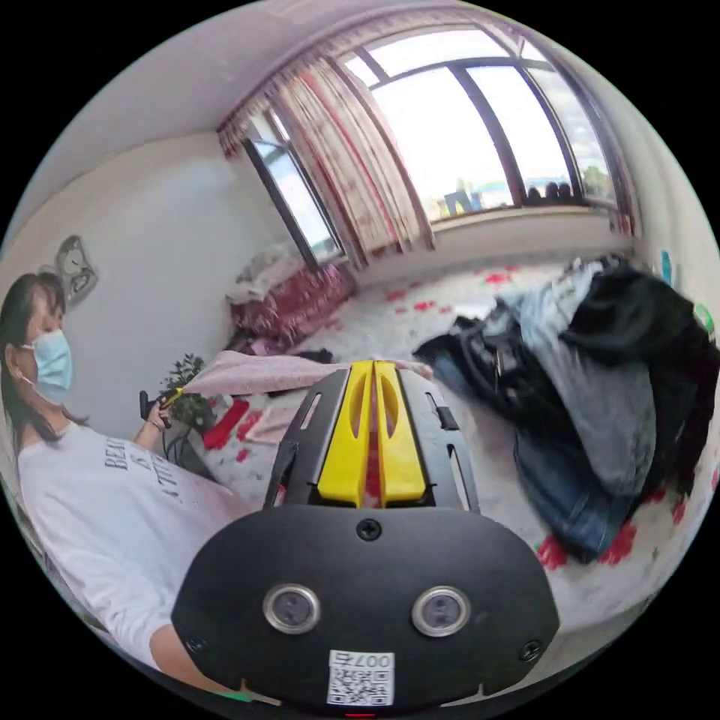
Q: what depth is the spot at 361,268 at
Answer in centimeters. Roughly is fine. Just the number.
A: 172
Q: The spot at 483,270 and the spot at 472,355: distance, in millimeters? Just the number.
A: 1084
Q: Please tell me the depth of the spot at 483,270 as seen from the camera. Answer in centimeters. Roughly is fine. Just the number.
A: 124
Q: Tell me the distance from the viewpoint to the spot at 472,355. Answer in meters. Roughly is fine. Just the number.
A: 0.55
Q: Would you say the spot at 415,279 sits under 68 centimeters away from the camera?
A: No.
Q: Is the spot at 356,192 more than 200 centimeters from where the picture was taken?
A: No.
